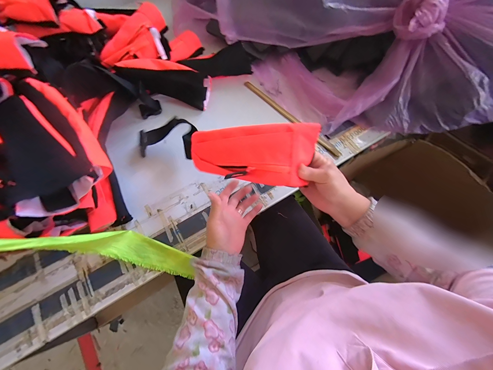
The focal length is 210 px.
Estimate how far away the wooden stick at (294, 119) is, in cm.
58.0
